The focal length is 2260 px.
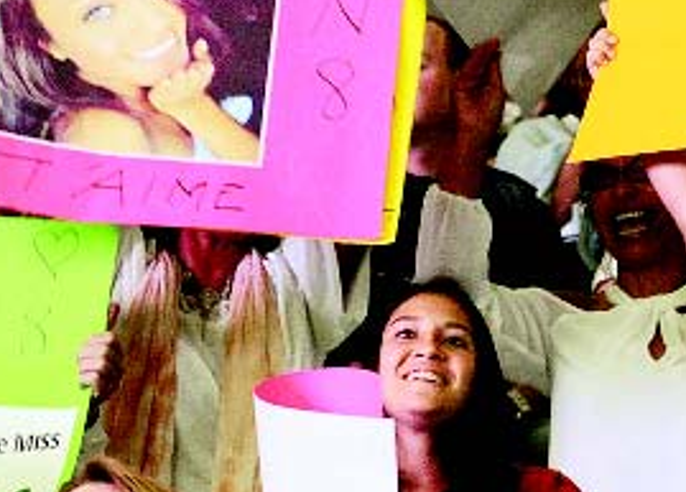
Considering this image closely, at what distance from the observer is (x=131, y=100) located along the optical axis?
3048 mm

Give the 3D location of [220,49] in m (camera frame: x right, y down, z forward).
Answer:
(-0.17, -0.27, 3.07)

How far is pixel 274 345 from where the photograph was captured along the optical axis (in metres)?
3.19

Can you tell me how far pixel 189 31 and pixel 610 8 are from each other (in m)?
0.57

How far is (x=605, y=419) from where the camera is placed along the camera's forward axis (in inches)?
121

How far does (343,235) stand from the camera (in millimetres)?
2983

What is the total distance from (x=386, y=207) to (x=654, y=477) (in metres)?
0.51

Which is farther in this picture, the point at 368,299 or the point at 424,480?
the point at 368,299

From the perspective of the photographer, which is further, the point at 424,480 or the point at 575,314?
the point at 575,314

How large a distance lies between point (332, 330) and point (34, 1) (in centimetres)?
63

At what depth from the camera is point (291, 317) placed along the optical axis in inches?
127

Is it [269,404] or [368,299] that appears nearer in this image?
[269,404]

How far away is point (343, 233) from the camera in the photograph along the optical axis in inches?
117

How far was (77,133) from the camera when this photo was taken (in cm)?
303

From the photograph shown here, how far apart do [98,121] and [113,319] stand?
0.28 m

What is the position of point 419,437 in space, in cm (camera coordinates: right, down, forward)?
(9, 23, 278)

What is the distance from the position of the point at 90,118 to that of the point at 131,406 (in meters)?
0.41

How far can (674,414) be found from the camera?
304 cm

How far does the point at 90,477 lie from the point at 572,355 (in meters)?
0.92

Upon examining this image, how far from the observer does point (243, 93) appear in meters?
3.05

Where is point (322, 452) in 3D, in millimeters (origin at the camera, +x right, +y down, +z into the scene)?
(-24, 245, 2684)
